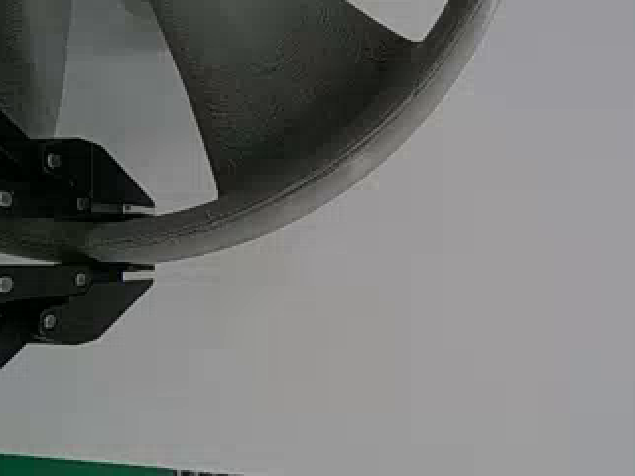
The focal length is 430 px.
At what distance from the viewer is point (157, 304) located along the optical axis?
271 millimetres

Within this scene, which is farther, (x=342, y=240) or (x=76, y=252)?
(x=342, y=240)

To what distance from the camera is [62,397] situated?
0.272 meters

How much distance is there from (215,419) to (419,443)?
0.134m

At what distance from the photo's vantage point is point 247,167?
0.504 feet

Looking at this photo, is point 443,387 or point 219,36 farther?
point 443,387

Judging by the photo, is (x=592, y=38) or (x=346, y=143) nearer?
(x=346, y=143)

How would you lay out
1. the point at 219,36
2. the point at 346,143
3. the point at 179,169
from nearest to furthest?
1. the point at 346,143
2. the point at 219,36
3. the point at 179,169

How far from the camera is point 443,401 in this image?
27.5 cm

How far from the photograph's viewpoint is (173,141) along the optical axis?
0.873 ft

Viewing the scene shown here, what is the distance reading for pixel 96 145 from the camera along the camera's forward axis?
0.428 ft

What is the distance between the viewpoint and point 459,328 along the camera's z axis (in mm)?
273

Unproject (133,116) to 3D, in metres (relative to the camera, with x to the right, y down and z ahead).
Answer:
(-0.113, -0.075, 0.265)

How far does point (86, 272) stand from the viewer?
126 millimetres

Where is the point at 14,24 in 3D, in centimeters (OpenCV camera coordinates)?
(-10.6, -7.5, 15.1)

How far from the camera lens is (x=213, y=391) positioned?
0.896ft

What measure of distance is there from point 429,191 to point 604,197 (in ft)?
0.375

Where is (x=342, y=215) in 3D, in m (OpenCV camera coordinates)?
(0.016, -0.014, 0.269)

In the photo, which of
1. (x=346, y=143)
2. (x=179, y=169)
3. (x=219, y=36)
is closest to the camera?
(x=346, y=143)

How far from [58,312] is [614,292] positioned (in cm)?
30.8

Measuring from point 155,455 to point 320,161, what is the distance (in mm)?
243

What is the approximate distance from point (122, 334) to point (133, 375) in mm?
28

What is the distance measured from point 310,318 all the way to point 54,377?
6.55 inches
